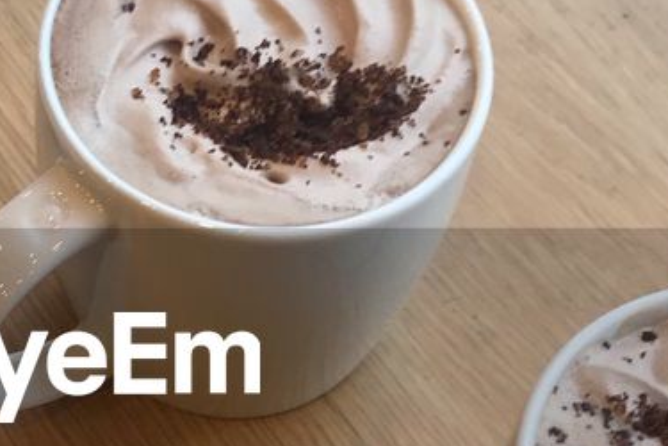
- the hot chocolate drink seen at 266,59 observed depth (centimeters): 44.6
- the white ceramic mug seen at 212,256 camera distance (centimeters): 41.9
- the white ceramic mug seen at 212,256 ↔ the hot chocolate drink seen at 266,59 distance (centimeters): 5.3
